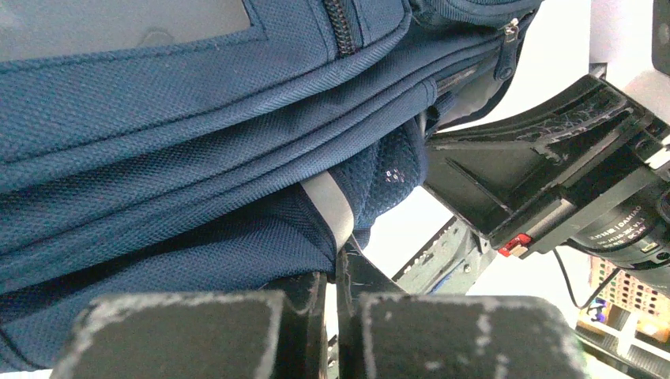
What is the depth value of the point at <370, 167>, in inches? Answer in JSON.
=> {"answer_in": 5.0}
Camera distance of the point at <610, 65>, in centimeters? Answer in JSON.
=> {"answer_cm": 56.0}
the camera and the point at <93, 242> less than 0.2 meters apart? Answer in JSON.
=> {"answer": true}
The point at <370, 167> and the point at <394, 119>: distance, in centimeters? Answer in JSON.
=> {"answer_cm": 2.0}
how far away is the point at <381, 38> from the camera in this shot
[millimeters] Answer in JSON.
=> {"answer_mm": 118}
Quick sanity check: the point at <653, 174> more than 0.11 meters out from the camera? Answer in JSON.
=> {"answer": true}
